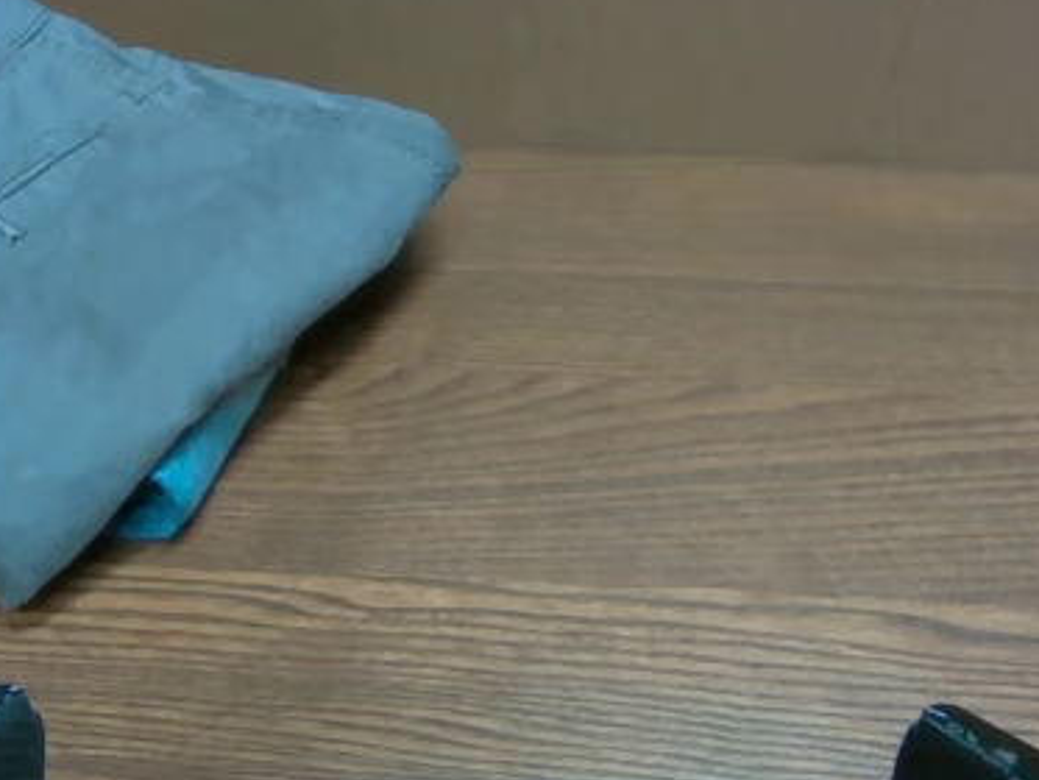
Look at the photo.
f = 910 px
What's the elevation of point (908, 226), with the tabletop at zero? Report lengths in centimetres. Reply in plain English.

Its height is 0.0 cm.

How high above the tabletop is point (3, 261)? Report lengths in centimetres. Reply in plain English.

It's 6.9 cm up.

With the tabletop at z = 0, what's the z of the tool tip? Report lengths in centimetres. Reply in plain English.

The drop is 15.0 cm.

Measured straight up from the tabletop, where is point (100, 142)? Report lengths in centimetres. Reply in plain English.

Its height is 8.2 cm.

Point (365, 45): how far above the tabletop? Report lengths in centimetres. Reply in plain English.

It's 6.0 cm up.

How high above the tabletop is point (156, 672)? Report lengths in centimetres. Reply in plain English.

It's 0.0 cm up.

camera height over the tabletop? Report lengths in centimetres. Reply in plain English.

It's 23.7 cm up.

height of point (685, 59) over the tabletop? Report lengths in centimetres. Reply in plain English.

It's 6.0 cm up.

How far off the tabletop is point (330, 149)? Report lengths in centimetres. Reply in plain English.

It's 7.6 cm up.

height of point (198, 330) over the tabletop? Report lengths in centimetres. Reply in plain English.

It's 6.1 cm up.

